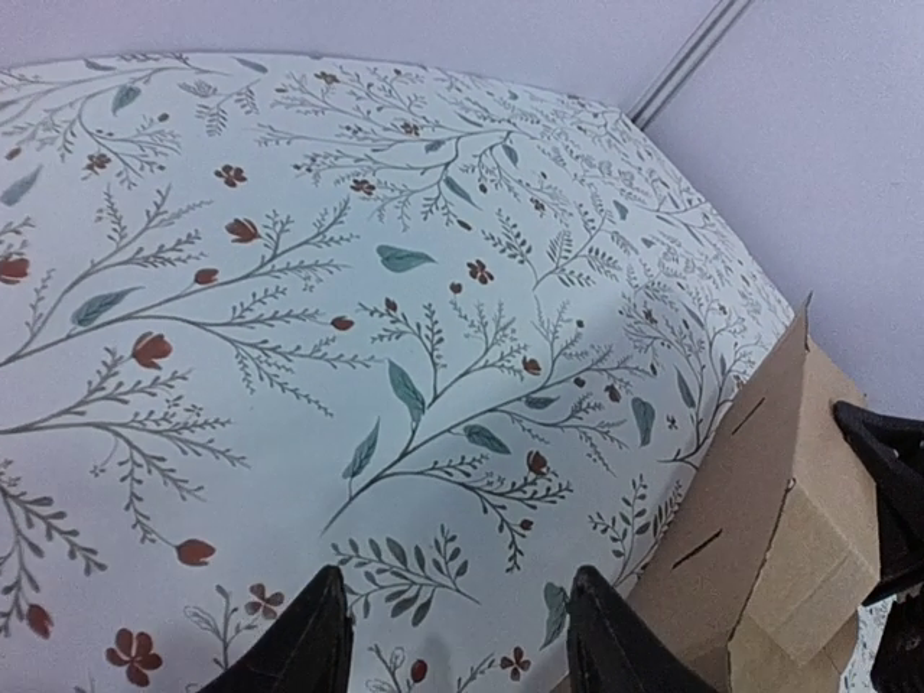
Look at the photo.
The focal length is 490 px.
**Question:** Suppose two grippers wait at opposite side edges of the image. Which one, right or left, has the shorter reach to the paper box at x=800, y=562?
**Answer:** right

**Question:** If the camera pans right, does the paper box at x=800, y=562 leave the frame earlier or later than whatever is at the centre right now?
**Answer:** later

